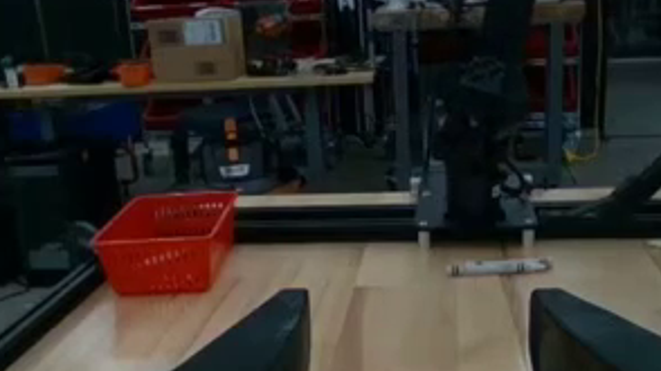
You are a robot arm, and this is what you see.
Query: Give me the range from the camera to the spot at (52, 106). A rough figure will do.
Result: 3.2 metres
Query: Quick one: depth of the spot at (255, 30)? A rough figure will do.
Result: 2.8 metres
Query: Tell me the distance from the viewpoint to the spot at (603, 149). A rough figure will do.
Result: 3.5 metres
